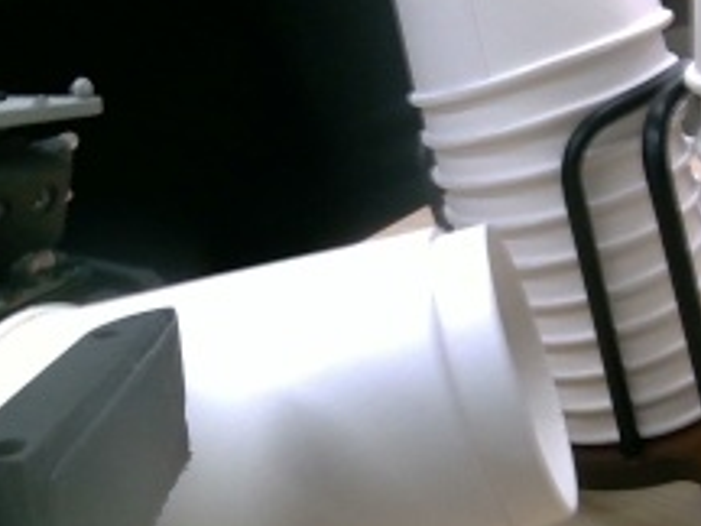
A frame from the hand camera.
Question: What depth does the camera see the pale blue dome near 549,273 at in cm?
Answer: Pale blue dome not found.

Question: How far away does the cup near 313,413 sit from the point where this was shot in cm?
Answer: 11.7

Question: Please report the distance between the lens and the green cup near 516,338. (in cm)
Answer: No green cup in this image.

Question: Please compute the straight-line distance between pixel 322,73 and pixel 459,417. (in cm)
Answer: 136.8

